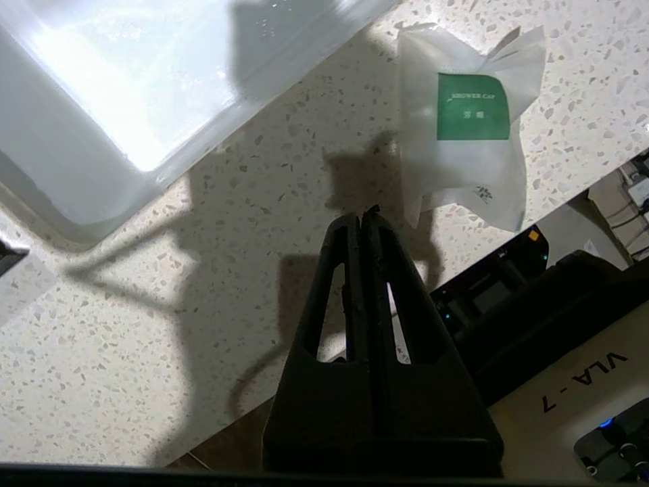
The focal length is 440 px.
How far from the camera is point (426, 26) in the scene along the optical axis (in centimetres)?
18.5

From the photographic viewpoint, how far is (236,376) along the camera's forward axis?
0.25 m

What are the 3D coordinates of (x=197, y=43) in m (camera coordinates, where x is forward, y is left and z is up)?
(0.302, 0.087, 0.137)

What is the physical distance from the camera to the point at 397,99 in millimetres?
200

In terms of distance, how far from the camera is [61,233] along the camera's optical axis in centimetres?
22.7

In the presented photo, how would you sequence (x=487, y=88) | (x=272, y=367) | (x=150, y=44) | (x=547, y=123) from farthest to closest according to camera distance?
(x=150, y=44) → (x=272, y=367) → (x=547, y=123) → (x=487, y=88)

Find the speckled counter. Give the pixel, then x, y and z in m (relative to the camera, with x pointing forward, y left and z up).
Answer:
(93, 338), at (0.236, 0.125, -0.051)

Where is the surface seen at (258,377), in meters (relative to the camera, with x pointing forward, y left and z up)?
(0.255, 0.038, -0.078)

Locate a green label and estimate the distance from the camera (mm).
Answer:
[474,108], 178 mm

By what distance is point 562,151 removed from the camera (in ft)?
0.71

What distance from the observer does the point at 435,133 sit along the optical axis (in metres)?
0.18

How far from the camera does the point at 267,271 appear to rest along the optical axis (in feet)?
0.75

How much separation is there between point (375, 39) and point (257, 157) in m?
0.07

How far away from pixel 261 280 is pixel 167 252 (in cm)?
4.9

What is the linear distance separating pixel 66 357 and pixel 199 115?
0.18 metres

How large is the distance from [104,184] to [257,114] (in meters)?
0.14

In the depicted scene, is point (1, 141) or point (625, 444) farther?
point (625, 444)

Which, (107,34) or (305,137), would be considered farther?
(107,34)

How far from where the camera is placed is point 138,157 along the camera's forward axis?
31.9 centimetres
